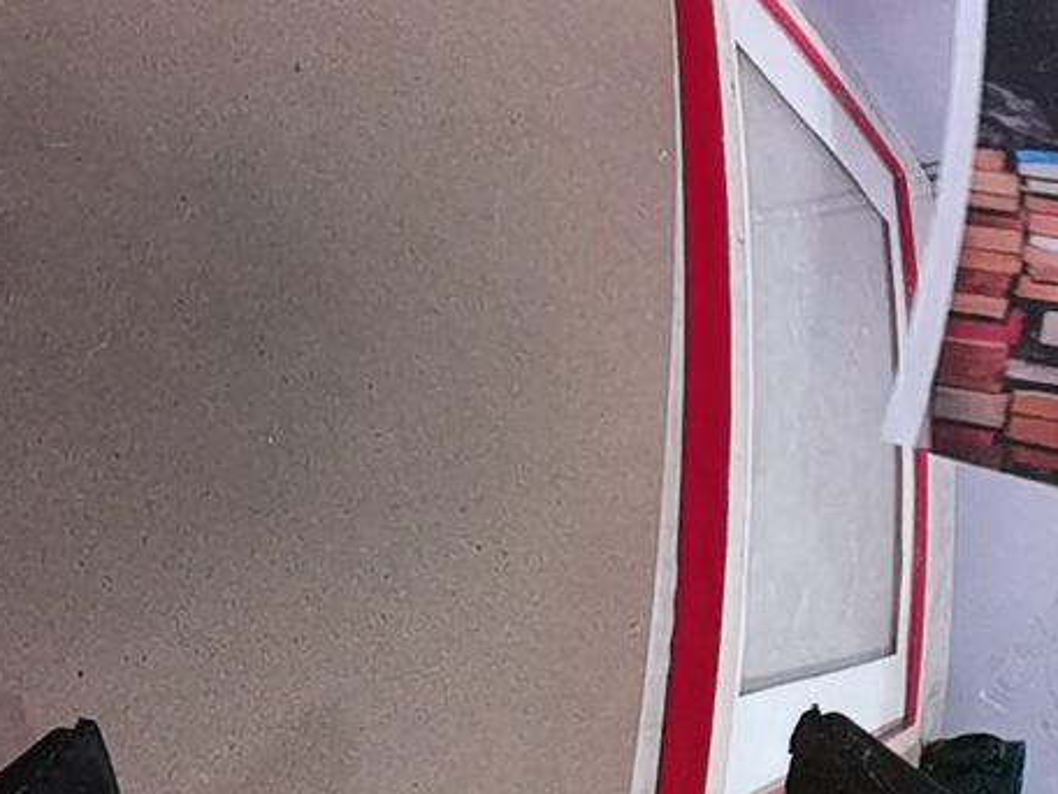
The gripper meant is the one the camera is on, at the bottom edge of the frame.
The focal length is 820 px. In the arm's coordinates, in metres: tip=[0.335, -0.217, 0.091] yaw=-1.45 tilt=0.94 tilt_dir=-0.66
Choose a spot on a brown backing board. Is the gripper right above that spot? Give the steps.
Brown backing board: pixel (156, 326)
Spot straight below the gripper: (169, 679)
Error right in the image ≈ -0.002 m
Error up in the image ≈ 0.071 m
Image right, in the arm's axes = (cos(yaw), sin(yaw)) = (cos(-1.45), sin(-1.45)) = (0.121, -0.993)
Image up, in the arm's axes = (-sin(yaw), cos(yaw)) = (0.993, 0.121)
Move = error right × image right + error up × image up = -0.002 × (0.121, -0.993) + 0.071 × (0.993, 0.121) = (0.070, 0.011) m
New position = tip + move = (0.335, -0.217) + (0.070, 0.011) = (0.405, -0.206) m
Distance to move = √(0.070² + 0.011²) = 0.071 m
Lined up (within 0.02 m)? 0.071 ≥ 0.02, so no
